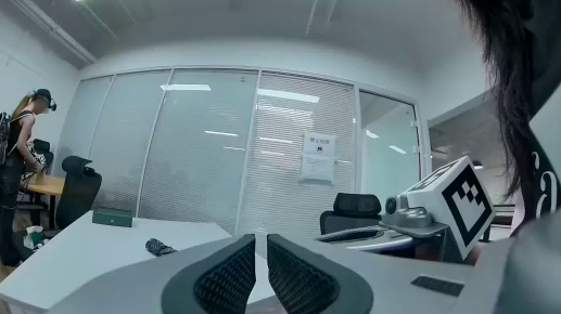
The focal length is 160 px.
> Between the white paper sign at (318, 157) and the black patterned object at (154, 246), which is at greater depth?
the white paper sign
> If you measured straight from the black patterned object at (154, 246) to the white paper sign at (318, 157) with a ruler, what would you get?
1.433m
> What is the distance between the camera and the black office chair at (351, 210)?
1.108m
